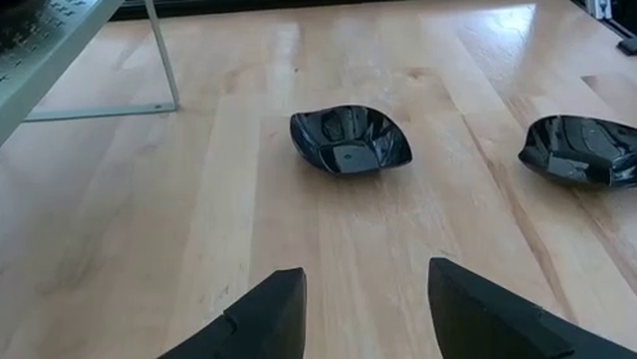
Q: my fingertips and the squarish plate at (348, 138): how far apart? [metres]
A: Distance is 0.245 m.
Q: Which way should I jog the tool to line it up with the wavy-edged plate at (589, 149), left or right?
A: Right!
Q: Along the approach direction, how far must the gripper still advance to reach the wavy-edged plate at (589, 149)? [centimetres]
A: Approx. 20.4 cm.
